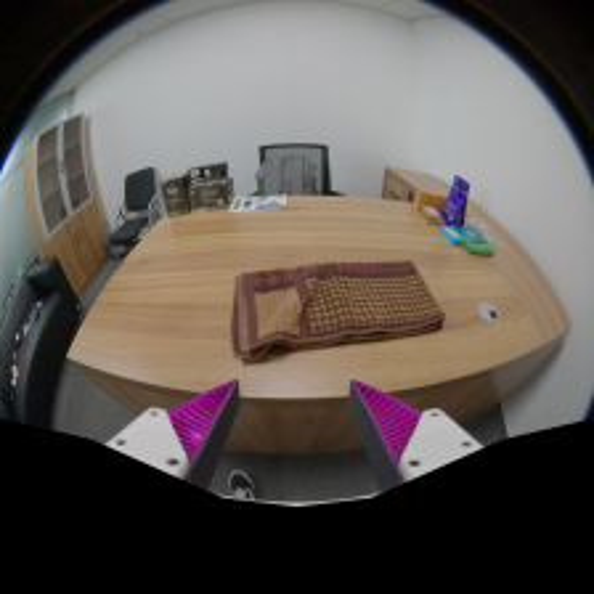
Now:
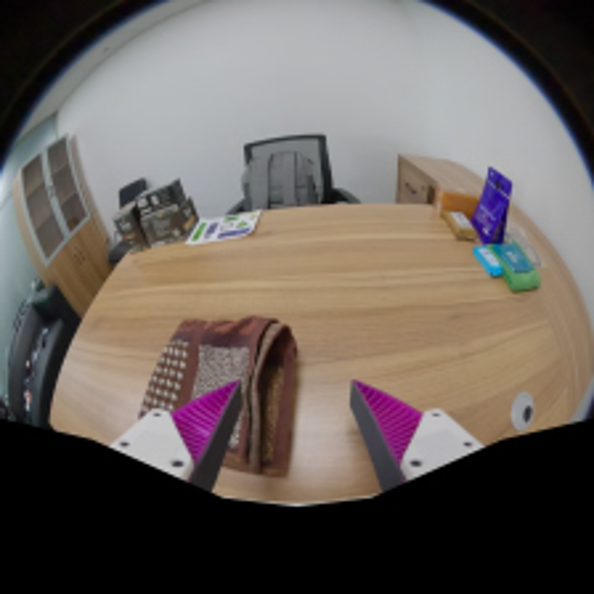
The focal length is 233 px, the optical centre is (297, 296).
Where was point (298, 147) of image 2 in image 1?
[305, 153]
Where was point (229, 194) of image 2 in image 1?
hidden
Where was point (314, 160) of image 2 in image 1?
[317, 165]
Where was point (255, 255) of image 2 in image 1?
[292, 220]
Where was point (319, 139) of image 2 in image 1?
[322, 148]
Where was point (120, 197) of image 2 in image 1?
[126, 182]
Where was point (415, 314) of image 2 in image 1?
[403, 254]
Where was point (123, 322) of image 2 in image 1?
[181, 256]
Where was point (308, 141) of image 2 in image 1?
[313, 150]
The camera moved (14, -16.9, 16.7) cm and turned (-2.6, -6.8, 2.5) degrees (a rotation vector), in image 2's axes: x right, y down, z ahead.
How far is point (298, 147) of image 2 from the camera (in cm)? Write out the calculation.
In image 1: (305, 153)
Lens distortion: too large to triangulate
Depth by eye ≈ 96.2 cm
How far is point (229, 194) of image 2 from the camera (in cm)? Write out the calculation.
In image 1: hidden, so can't triangulate
Depth by eye ≈ 160.7 cm
